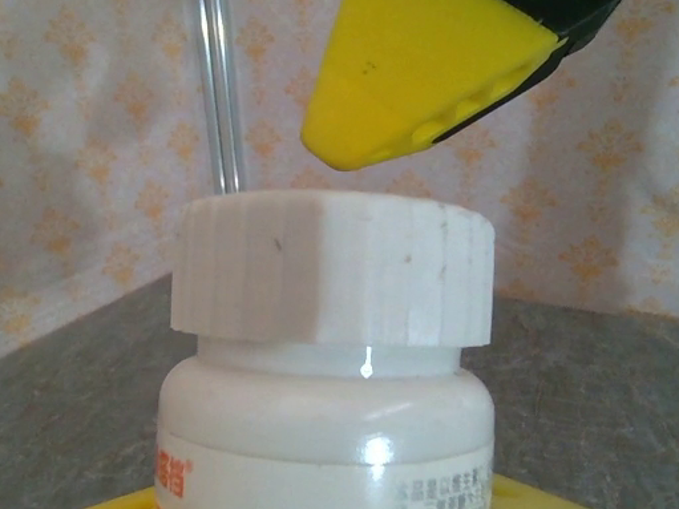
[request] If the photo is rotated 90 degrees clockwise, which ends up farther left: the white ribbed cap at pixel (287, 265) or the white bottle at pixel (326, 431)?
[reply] the white bottle
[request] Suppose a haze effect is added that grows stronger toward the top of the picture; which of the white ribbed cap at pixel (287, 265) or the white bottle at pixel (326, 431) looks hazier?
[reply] the white ribbed cap
